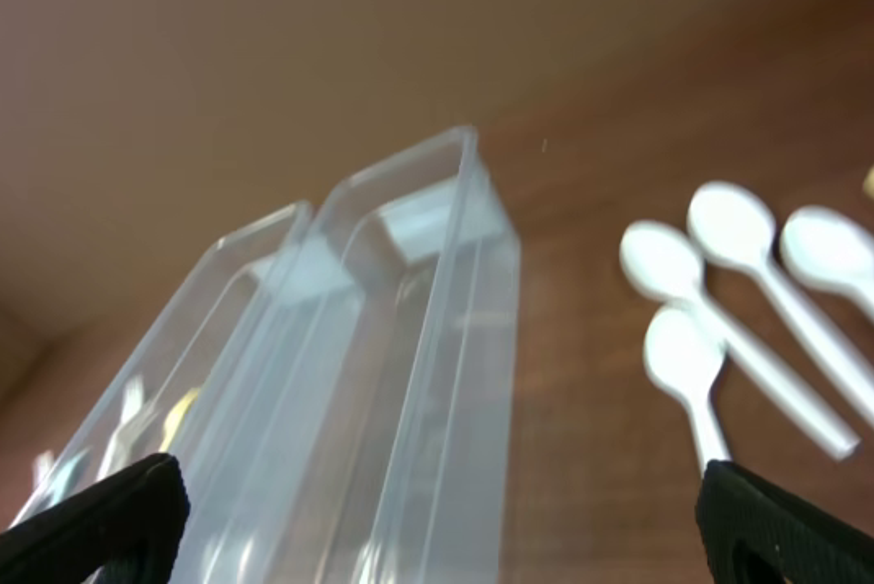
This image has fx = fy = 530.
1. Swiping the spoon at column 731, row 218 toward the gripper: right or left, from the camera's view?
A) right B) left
B
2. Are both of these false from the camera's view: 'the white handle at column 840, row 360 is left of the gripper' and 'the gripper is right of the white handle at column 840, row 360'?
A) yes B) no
A
